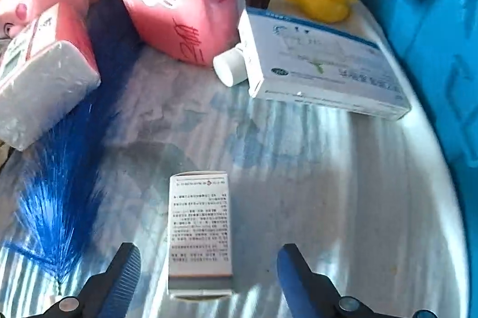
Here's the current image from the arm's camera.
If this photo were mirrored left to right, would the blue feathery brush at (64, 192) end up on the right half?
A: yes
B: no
A
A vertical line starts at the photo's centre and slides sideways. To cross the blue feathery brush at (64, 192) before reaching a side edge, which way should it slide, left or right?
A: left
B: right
A
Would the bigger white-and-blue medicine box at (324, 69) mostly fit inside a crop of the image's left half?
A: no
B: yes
A
